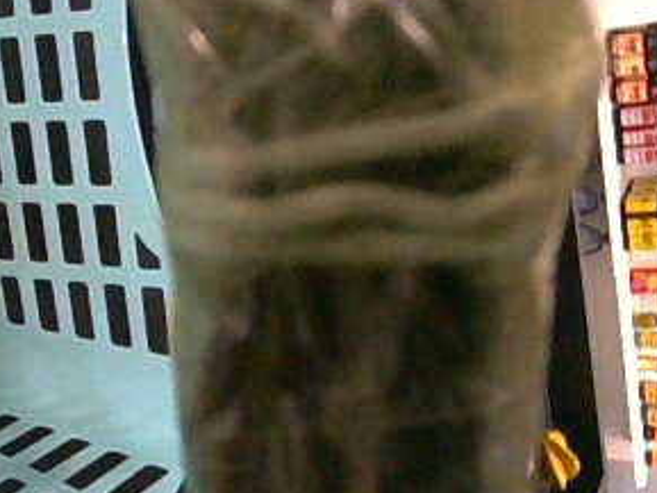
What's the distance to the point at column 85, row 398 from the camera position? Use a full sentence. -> The distance between the lens and the point at column 85, row 398 is 295 mm.
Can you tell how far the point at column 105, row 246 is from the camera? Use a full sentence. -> The range from the camera to the point at column 105, row 246 is 289 mm.
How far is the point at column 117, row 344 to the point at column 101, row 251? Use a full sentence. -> In the real scene, the point at column 117, row 344 and the point at column 101, row 251 are separated by 32 mm, point to point.
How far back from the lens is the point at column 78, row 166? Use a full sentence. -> The point at column 78, row 166 sits 284 mm from the camera.
